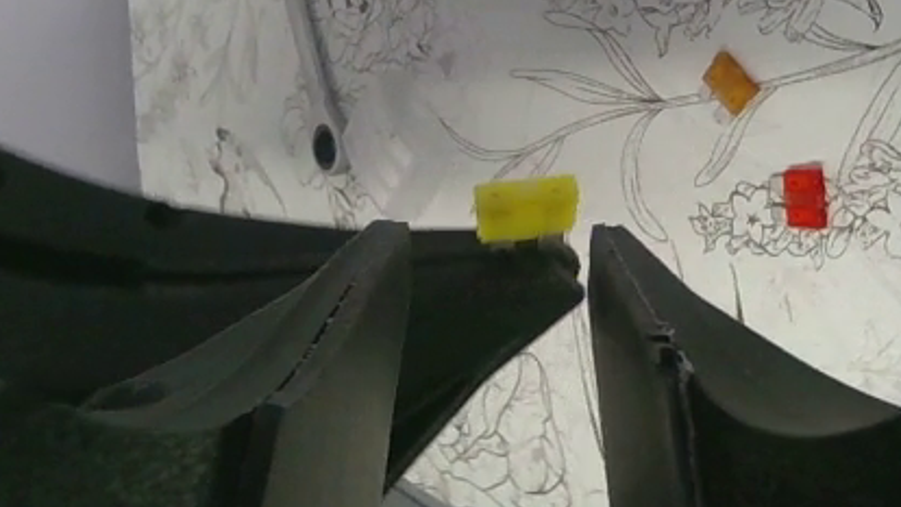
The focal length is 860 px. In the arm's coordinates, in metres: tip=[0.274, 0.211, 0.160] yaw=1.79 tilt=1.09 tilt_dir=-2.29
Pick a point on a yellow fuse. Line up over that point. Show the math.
Yellow fuse: pixel (529, 209)
Going straight down, the gripper lands at: (561, 229)
Error right in the image: about -0.003 m
Error up in the image: about 0.004 m
Image right, in the arm's axes = (cos(yaw), sin(yaw)) = (cos(1.79), sin(1.79)) = (-0.217, 0.976)
Image up, in the arm's axes = (-sin(yaw), cos(yaw)) = (-0.976, -0.217)
Move = error right * image right + error up * image up = -0.003 * (-0.217, 0.976) + 0.004 * (-0.976, -0.217) = (-0.003, -0.004) m
Target = tip + move = (0.274, 0.211) + (-0.003, -0.004) = (0.271, 0.207) m
Length of the move = sqrt((-0.003)^2 + (-0.004)^2) = 0.005 m
Lined up to begin with (within 0.02 m)? 0.005 < 0.02, so yes
